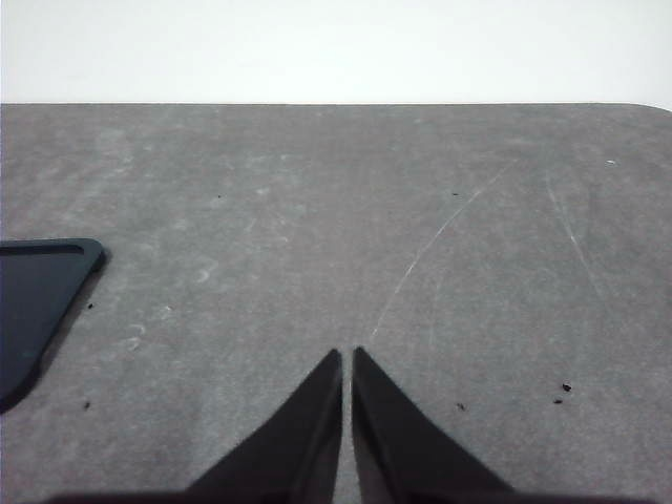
> Say the depth of the spot at [259, 38]. Measure in mm. Leave out the unit.
634
> Compare the depth of the spot at [242, 161] and the spot at [71, 203]. Which is farther?
spot at [242, 161]
> Need depth of the spot at [377, 184] from the camera. Measure in mm. Leave out the unit.
470
> I want the one farther from the camera, the spot at [231, 489] or the spot at [222, 70].
spot at [222, 70]
> Less than 200 mm from the camera: is that where the spot at [357, 353] is?
Yes
> Please estimate how far the spot at [222, 70] lies from the spot at [71, 203]. Measure in mm. Leave out the unit.
315
